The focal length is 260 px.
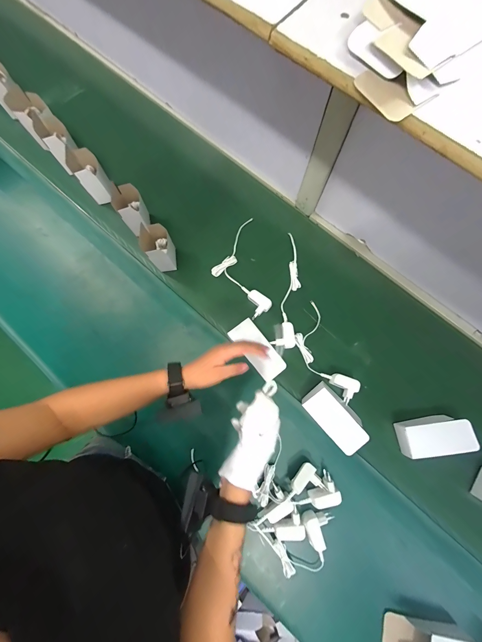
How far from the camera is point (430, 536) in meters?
0.562

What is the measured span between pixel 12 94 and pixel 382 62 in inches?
35.04

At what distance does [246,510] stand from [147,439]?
0.309 metres

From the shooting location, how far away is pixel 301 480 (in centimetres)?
53.2

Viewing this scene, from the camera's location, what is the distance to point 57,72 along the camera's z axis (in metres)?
0.834

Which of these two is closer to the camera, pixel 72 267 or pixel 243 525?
pixel 243 525

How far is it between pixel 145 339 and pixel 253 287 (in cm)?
30.1

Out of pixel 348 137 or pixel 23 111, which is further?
pixel 23 111

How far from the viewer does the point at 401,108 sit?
9.49 inches

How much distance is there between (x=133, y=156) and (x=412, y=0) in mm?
830

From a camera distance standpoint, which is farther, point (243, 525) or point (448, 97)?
point (243, 525)

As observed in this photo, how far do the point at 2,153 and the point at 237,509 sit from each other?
116.9 centimetres

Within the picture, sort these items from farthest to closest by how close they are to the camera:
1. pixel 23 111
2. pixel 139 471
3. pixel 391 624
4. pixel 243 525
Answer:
pixel 23 111
pixel 391 624
pixel 139 471
pixel 243 525

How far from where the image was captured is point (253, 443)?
15.13 inches

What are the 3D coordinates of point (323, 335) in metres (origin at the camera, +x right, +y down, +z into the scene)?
(0.205, 0.035, 0.647)

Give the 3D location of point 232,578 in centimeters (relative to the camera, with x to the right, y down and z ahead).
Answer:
(-1.1, 31.6, 32.1)

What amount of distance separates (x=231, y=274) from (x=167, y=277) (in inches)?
6.63

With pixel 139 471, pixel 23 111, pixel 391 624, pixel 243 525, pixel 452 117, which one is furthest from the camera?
pixel 23 111

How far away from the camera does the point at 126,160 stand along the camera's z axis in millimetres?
861

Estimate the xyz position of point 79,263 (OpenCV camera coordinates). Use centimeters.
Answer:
(-42.8, -15.4, 69.4)

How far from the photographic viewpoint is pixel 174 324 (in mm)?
653

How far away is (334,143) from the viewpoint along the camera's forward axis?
52.6 centimetres

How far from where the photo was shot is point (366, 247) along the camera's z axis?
0.695 metres
